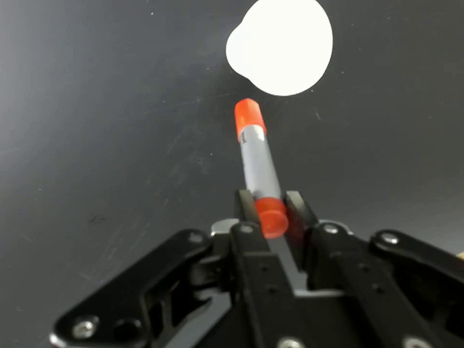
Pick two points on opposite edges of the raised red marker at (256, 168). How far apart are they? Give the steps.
True span ≈ 1.7 cm
Edge pixels: (244, 172), (273, 165)
Apparent span = √((273 − 244)² + (172 − 165)²) = 30 px
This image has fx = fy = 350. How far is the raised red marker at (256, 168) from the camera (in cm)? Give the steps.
Depth = focal length × true span ÷ apparent span = 350 × 1.7 ÷ 30 = 19.8 cm
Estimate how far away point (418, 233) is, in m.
0.56
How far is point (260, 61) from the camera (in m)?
0.34
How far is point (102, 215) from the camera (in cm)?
44.9
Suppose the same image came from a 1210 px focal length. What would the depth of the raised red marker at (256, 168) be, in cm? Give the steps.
Depth = focal length × true span ÷ apparent span = 1210 × 1.7 ÷ 30 = 68.6 cm
